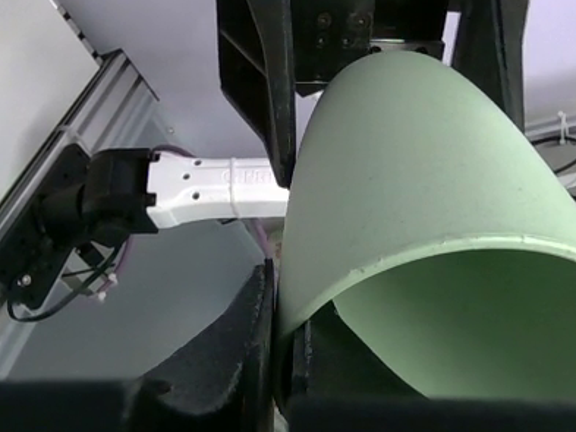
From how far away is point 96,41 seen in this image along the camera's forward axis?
802mm

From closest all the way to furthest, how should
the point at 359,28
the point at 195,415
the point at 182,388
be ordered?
the point at 195,415, the point at 182,388, the point at 359,28

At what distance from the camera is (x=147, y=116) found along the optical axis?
0.84 meters

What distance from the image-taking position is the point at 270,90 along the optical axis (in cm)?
17.2

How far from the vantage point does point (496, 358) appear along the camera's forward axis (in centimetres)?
14.9

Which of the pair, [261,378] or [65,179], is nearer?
[261,378]

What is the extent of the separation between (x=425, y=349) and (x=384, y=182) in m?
0.07

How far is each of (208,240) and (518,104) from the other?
0.77 meters

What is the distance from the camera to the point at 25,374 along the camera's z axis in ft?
1.87

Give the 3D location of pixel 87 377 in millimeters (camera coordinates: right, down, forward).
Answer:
(-219, 177, 639)

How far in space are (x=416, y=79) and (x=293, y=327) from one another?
0.08 m

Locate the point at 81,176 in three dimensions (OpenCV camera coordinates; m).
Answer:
(-0.240, -0.046, 0.679)

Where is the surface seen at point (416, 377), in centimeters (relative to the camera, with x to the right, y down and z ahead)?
(3.5, 4.3, 15.3)

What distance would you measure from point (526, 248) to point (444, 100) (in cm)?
5.5

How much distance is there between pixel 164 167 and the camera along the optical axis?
1.830ft

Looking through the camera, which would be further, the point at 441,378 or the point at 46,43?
the point at 46,43

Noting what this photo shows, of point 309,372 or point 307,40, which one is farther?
point 307,40

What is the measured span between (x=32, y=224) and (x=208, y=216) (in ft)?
0.63

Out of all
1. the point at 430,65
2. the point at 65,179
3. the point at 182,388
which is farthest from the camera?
the point at 65,179

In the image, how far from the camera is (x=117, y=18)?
773 mm

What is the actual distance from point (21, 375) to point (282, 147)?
1.649 feet

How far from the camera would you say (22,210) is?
599 mm

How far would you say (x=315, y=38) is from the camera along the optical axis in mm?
220
